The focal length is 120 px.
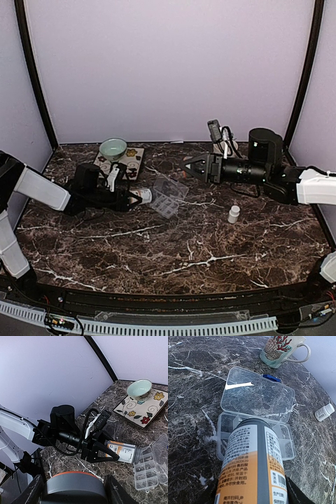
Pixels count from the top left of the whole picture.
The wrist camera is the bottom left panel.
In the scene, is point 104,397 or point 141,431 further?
point 104,397

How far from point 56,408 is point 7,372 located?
444mm

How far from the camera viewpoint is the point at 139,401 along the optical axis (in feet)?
1.63

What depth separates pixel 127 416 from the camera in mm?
477

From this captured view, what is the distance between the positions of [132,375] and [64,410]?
0.54 metres

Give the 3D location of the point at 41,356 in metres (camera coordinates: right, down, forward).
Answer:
(-0.238, -0.367, 0.587)

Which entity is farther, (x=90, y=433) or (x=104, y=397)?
(x=104, y=397)

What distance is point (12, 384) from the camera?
0.56 m

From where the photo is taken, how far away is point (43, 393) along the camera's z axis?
26.03 inches

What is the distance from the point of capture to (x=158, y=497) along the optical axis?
221 millimetres

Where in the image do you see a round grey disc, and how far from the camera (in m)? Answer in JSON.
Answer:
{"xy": [75, 487], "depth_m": 0.072}

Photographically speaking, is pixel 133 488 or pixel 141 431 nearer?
pixel 133 488

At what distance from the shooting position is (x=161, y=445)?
1.044 feet

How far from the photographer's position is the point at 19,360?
21.31 inches

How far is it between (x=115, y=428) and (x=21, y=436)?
56.1 cm

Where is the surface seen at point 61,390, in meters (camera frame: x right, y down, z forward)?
(-0.137, -0.177, 0.702)

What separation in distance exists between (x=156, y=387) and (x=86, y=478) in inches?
23.19

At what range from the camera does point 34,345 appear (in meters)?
0.55
